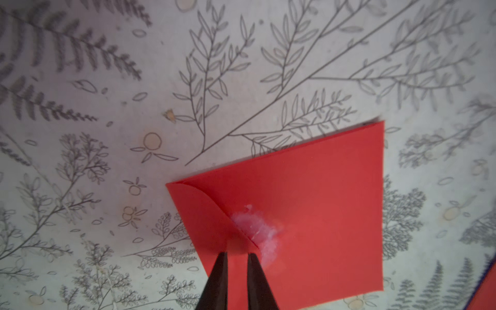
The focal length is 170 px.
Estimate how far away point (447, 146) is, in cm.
8.4
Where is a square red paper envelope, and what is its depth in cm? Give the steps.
Location: (295, 201)
Edge pixels: (199, 257), (381, 205)
Size in the image = sqrt((381 - 199)^2 + (257 - 205)^2) = 189 px
True size ≈ 10.6 cm
Distance = focal length * true size / size in the image = 170 * 10.6 / 189 = 9.5 cm
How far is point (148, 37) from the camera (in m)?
0.067
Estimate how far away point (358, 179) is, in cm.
8.9
